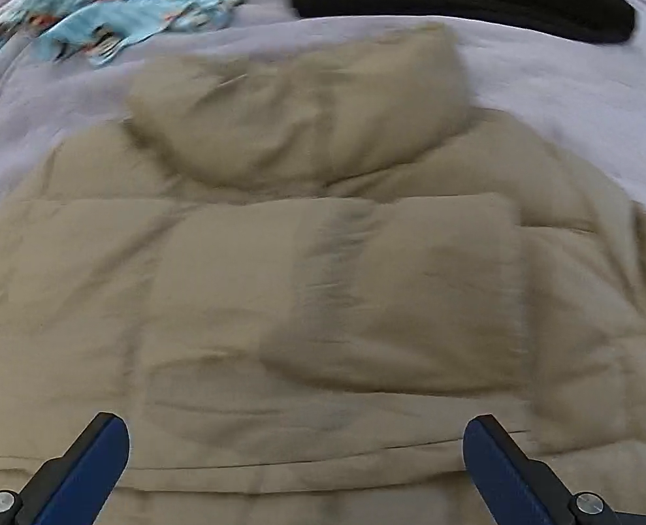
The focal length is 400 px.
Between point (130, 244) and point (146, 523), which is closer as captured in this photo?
point (146, 523)

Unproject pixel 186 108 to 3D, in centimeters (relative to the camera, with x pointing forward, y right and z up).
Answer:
(23.5, -8.5, 10.1)

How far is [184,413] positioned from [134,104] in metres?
0.216

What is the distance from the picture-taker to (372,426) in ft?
0.551

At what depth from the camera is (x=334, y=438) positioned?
0.167m

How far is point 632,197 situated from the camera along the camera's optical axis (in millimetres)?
255

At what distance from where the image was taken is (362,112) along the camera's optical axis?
233mm

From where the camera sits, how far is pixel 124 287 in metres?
0.192

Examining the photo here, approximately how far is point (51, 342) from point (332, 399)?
0.153m

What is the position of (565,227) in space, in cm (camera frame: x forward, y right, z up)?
(21.7, 15.1, 2.5)

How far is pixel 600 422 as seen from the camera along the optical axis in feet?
0.535

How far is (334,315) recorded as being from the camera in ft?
0.604

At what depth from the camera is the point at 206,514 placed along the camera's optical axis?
154mm

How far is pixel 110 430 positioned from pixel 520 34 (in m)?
0.500

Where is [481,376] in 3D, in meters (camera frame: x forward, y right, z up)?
(0.172, 0.075, -0.051)

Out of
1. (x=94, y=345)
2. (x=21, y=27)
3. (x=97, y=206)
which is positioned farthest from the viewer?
(x=21, y=27)

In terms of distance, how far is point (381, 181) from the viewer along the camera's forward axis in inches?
9.55

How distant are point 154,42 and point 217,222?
0.957 feet

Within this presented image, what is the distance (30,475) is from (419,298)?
227 millimetres

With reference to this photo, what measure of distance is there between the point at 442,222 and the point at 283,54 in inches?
8.96

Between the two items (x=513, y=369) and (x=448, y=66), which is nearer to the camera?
(x=513, y=369)

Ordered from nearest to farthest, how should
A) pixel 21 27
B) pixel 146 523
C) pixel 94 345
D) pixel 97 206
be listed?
pixel 146 523
pixel 94 345
pixel 97 206
pixel 21 27

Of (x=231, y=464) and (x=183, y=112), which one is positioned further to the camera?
(x=183, y=112)
